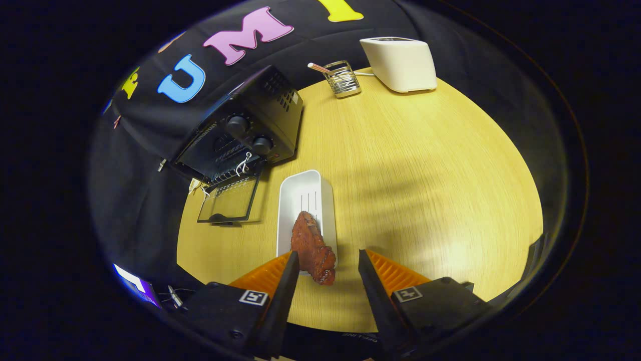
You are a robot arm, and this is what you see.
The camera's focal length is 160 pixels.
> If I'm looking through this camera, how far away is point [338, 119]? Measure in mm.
342 mm, roughly.
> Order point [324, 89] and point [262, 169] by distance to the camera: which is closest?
Point [262, 169], it seems.
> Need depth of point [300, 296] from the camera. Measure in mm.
The camera is 186 mm from point [300, 296].
